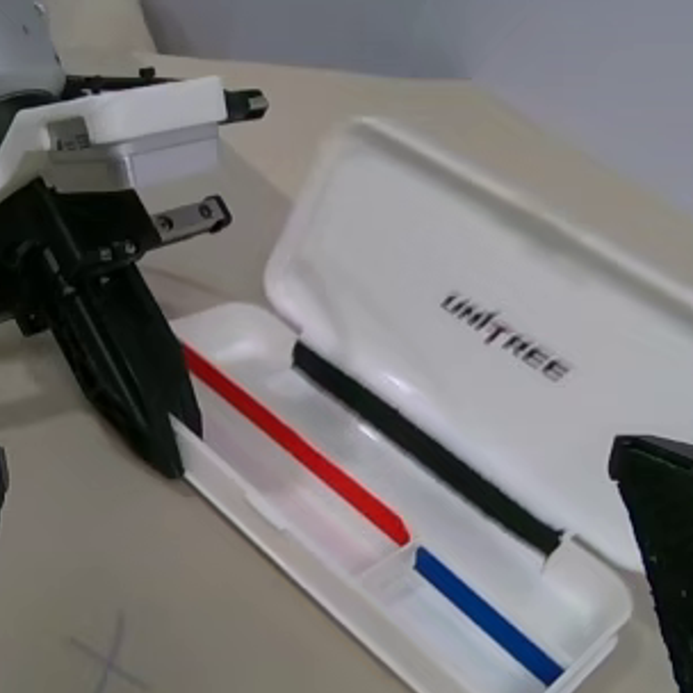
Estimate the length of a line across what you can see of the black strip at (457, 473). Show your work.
Real size ≈ 12.6 cm
Edge pixels: (294, 352), (555, 547)
Apparent size = sqrt((555 - 294)^2 + (547 - 352)^2) = 326 px
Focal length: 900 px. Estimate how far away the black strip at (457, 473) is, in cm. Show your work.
Depth = focal length * real size / apparent size = 900 * 12.6 / 326 = 34.8 cm
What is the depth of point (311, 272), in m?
0.37
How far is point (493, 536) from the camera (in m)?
0.32
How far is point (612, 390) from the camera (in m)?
0.31
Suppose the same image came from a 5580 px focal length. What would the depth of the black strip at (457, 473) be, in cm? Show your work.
Depth = focal length * real size / apparent size = 5580 * 12.6 / 326 = 215.7 cm
